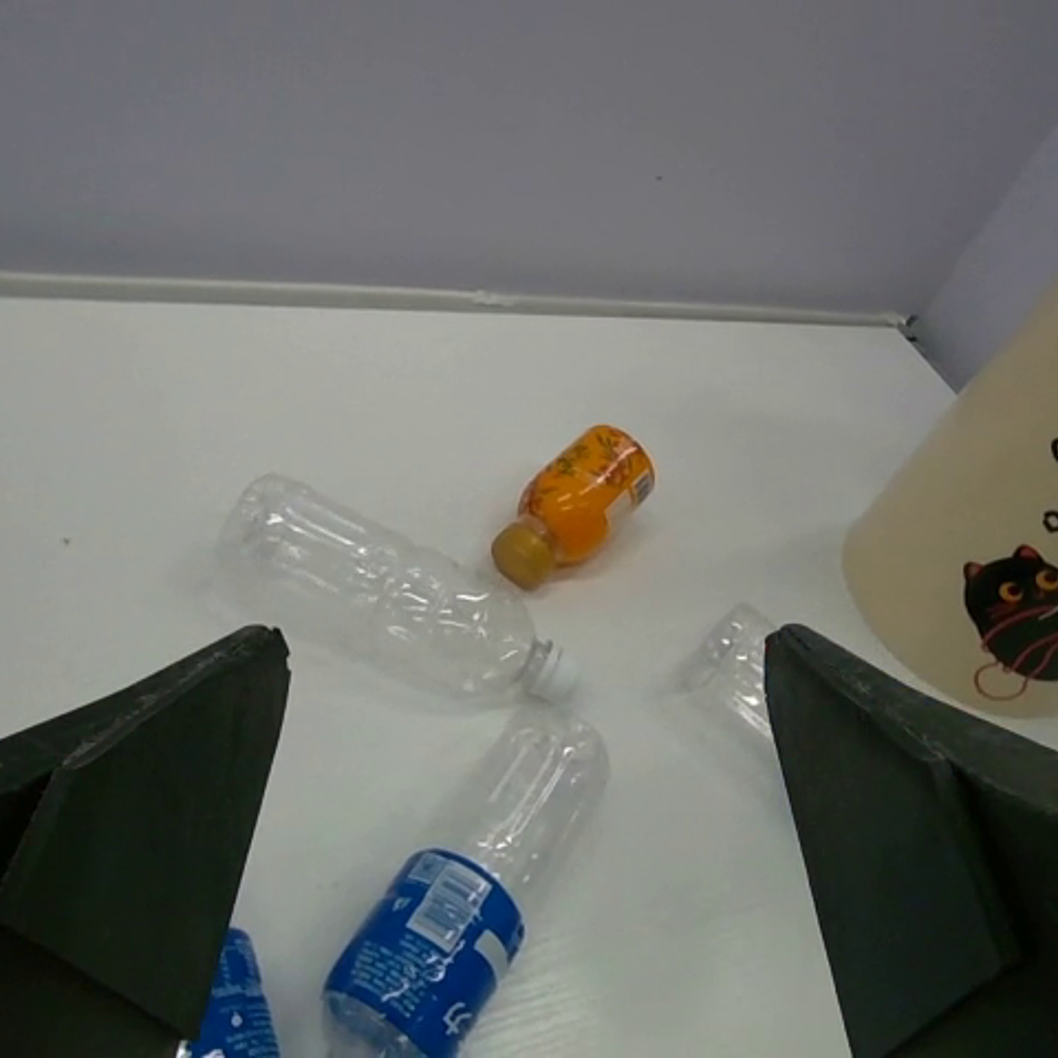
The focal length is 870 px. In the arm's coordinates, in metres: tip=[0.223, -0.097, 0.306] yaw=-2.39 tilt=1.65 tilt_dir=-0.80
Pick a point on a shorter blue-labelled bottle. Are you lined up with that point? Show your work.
Shorter blue-labelled bottle: pixel (408, 990)
Spot straight below the gripper: (354, 1036)
Error right in the picture: about 0.017 m
Error up in the picture: about 0.012 m
Picture right, in the arm's axes = (cos(yaw), sin(yaw)) = (cos(-2.39), sin(-2.39)) = (-0.731, -0.683)
Picture up, in the arm's axes = (-sin(yaw), cos(yaw)) = (0.683, -0.731)
Move = error right * picture right + error up * picture up = 0.017 * (-0.731, -0.683) + 0.012 * (0.683, -0.731) = (-0.004, -0.020) m
New position = tip + move = (0.223, -0.097) + (-0.004, -0.020) = (0.219, -0.117) m
Length of the move = sqrt((-0.004)^2 + (-0.020)^2) = 0.02040 m
Lined up (within 0.02 m)? 0.02040 >= 0.02, so no
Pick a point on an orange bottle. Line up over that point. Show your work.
Orange bottle: pixel (576, 501)
Spot straight below the gripper: (354, 1036)
Error right in the picture: about 0.087 m
Error up in the picture: about 0.300 m
Picture right, in the arm's axes = (cos(yaw), sin(yaw)) = (cos(-2.39), sin(-2.39)) = (-0.731, -0.683)
Picture up, in the arm's axes = (-sin(yaw), cos(yaw)) = (0.683, -0.731)
Move = error right * picture right + error up * picture up = 0.087 * (-0.731, -0.683) + 0.300 * (0.683, -0.731) = (0.141, -0.279) m
New position = tip + move = (0.223, -0.097) + (0.141, -0.279) = (0.364, -0.376) m
Length of the move = sqrt(0.141^2 + (-0.279)^2) = 0.313 m
Lined up before the move (within 0.02 m)? 0.313 >= 0.02, so no
